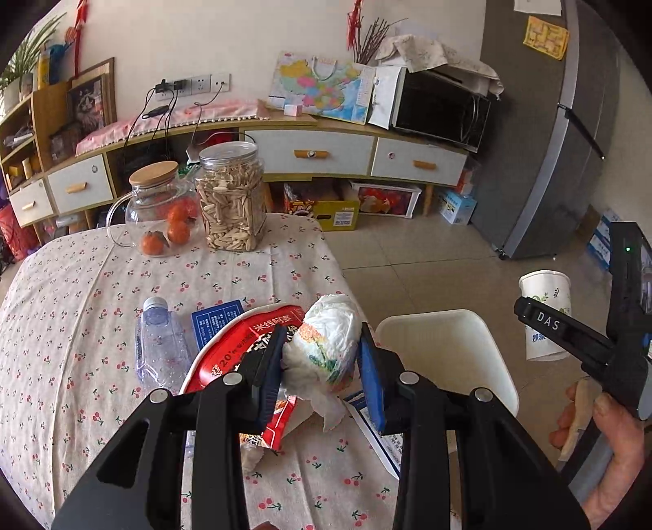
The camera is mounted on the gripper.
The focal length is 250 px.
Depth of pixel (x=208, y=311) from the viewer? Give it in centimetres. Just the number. 24.1
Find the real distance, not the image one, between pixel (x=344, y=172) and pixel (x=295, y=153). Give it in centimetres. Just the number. 20.8
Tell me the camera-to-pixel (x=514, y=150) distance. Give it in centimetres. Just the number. 79.7
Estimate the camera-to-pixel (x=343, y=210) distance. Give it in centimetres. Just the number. 94.5
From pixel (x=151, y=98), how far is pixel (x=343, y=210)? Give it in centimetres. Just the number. 98.9
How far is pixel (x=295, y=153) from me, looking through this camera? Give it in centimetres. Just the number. 82.5
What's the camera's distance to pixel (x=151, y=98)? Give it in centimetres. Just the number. 70.4
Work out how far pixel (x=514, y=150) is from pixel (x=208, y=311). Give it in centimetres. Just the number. 129.0
